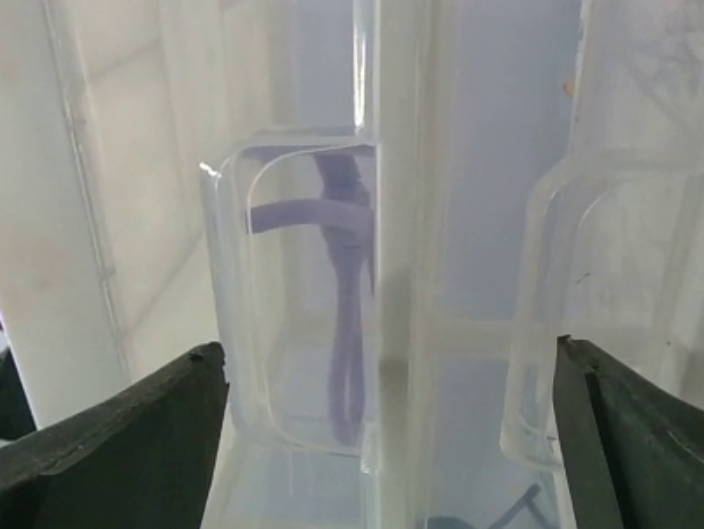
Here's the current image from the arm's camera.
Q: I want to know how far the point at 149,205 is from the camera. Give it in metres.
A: 0.187 m
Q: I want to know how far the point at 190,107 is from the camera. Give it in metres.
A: 0.211 m
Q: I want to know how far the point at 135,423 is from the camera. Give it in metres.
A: 0.104 m
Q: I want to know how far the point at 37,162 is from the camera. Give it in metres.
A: 0.143 m
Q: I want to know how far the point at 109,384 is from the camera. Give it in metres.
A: 0.166 m
